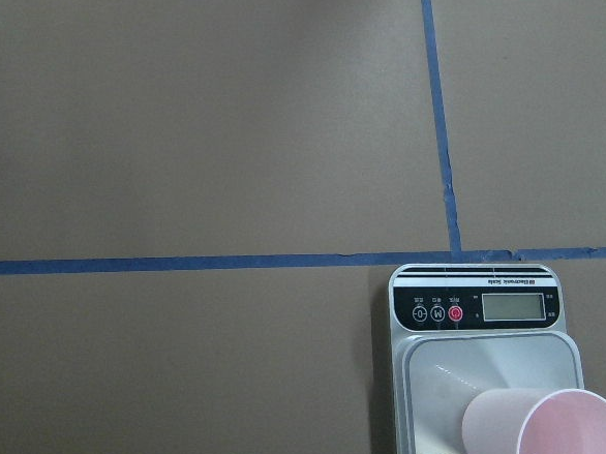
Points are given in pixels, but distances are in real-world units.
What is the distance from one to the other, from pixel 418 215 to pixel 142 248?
223 mm

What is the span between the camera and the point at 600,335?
1.352 ft

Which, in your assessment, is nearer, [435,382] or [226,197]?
[435,382]

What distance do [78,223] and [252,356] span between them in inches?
6.40

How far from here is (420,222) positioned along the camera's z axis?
403 millimetres

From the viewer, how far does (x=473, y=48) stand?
0.444 m

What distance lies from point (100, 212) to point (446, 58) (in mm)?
325

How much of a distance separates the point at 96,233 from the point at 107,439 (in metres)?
0.145

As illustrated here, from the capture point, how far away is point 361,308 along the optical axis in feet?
1.249

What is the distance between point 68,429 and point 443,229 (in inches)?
12.58

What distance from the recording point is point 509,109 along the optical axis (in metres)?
0.439

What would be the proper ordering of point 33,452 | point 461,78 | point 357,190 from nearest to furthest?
point 33,452 → point 357,190 → point 461,78

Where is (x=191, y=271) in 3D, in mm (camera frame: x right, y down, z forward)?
(-84, 34, 364)

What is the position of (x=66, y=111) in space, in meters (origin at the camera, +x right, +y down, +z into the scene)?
(-0.182, -0.089, 0.370)

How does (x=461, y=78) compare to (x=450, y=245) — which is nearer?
(x=450, y=245)

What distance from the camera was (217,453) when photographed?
13.52 inches

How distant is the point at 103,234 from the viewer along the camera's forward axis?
358 mm

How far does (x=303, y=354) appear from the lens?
36.7cm

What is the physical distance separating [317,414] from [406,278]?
0.122 meters

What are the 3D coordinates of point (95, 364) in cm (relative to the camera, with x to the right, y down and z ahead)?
(-14.6, 9.7, 34.1)

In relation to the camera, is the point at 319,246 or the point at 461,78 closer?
the point at 319,246

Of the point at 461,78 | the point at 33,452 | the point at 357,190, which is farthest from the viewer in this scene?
the point at 461,78

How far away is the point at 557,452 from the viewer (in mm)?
321
